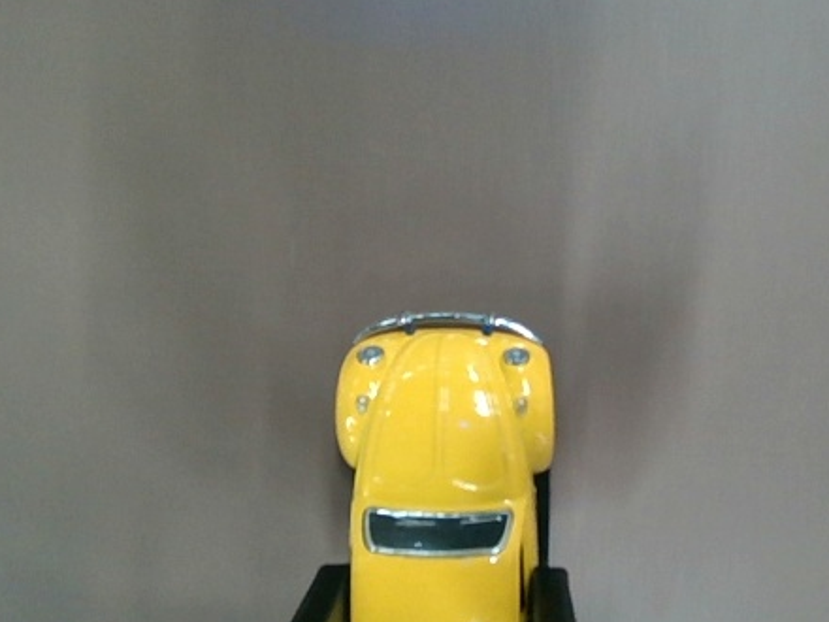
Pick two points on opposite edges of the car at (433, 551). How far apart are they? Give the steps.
Physical size ≈ 3.8 cm
Endpoints: (351, 551), (537, 551)
Size in the image = 537 − 351 = 186 px
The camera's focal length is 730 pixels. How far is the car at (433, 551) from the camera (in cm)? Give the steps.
Distance = focal length × physical size ÷ size in the image = 730 × 3.8 ÷ 186 = 14.9 cm
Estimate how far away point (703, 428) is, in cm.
17.1
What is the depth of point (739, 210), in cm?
16.4
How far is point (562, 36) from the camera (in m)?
0.16
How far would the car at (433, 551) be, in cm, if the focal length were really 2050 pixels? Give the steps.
Distance = focal length × physical size ÷ size in the image = 2050 × 3.8 ÷ 186 = 41.9 cm
